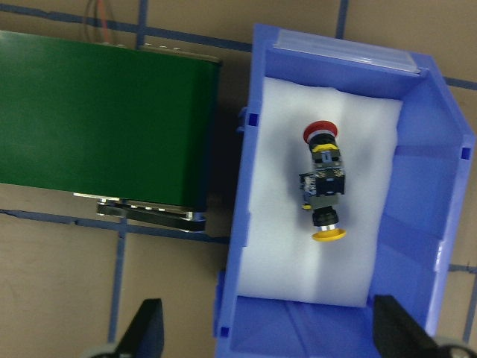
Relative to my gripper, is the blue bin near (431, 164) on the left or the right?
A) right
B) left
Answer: A)
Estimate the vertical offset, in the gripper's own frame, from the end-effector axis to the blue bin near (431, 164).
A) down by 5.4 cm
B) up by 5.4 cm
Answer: B)
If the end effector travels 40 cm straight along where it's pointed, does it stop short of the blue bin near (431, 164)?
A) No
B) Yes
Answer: A)
